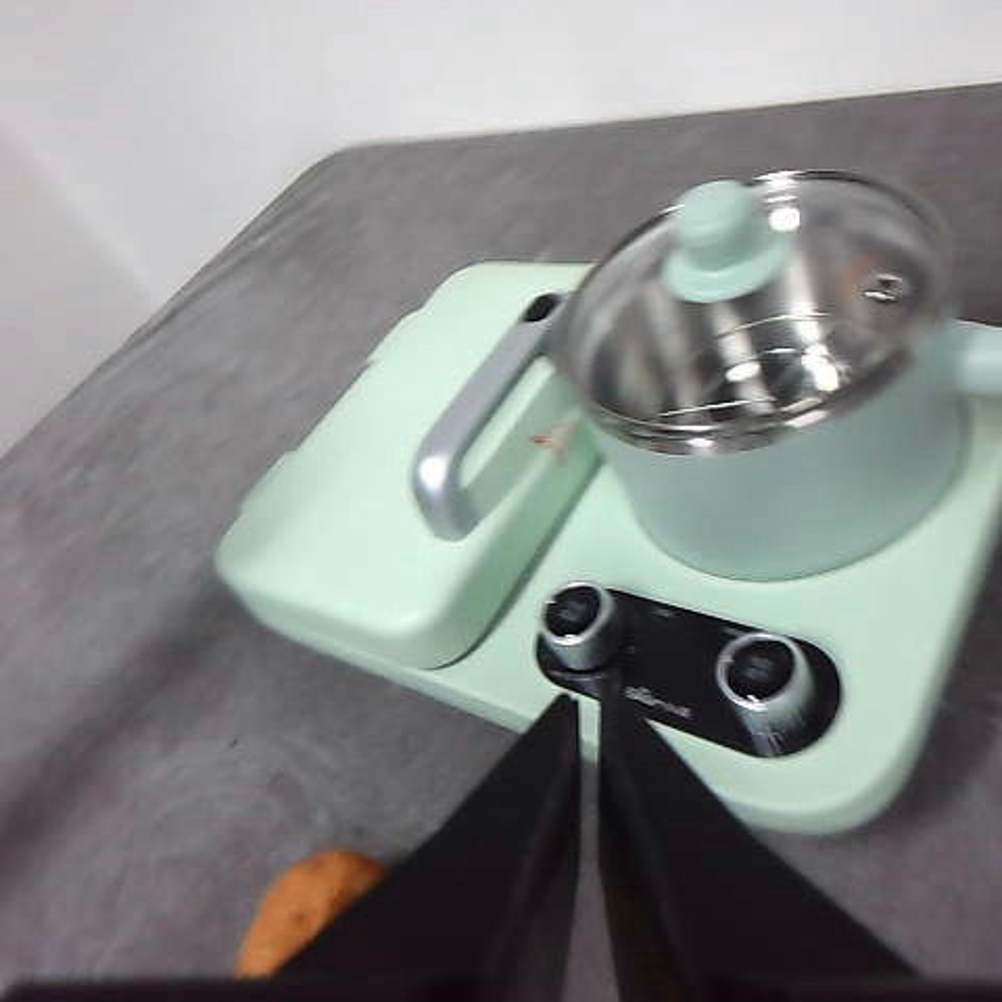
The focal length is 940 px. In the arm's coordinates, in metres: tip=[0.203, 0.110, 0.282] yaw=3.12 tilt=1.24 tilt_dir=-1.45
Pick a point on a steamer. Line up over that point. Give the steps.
Steamer: pixel (788, 470)
Spot straight below the gripper: below the image
Offset right in the image: about 0.024 m
Offset up in the image: about 0.187 m
Image right, in the arm's axes = (cos(yaw), sin(yaw)) = (cos(3.12), sin(3.12)) = (-1.000, 0.022)
Image up, in the arm's axes = (-sin(yaw), cos(yaw)) = (-0.022, -1.000)
Move = offset right * image right + offset up * image up = 0.024 * (-1.000, 0.022) + 0.187 * (-0.022, -1.000) = (-0.028, -0.186) m
New position = tip + move = (0.203, 0.110) + (-0.028, -0.186) = (0.175, -0.076) m
Length of the move = sqrt((-0.028)^2 + (-0.186)^2) = 0.188 m
Already lined up (within 0.02 m)? 0.188 >= 0.02, so no
